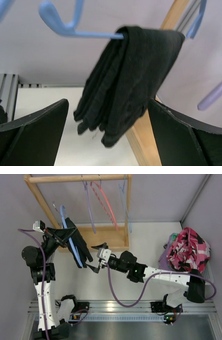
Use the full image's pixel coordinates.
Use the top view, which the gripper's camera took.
Q: Distance the end effector must still advance to draw even with the trousers at <131, 80>? (in cm)
A: 5.0
Q: Left/right offset of the trousers at <131, 80> with respect to the end effector? (in cm) Positive means right.
A: 3.4
